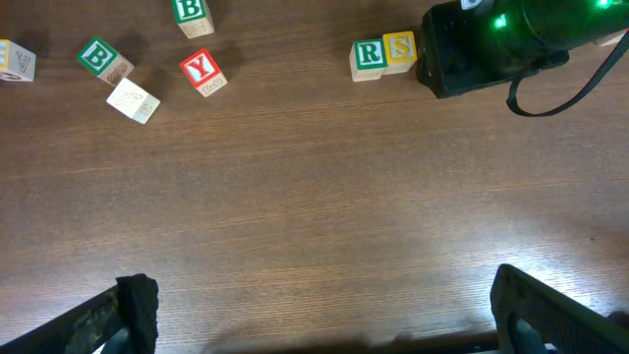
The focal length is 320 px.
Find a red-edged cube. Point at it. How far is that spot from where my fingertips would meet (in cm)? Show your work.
Where the fingertips would meet: pixel (312, 290), depth: about 9.5 cm
Red-edged cube: pixel (200, 67), depth: about 30.8 cm
Ahead = object depth - fingertip depth = 30.8 - 9.5 = 21.3 cm
Right of the fingertips: about -11.1 cm
Down from the fingertips: about -14.0 cm
Straight-line distance = sqrt(ahead^2 + right^2 + down^2) = sqrt(21.3^2 + (-11.1)^2 + (-14.0)^2) = 27.8 cm
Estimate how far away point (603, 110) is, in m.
0.347
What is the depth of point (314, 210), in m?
0.332
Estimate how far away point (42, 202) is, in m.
0.326
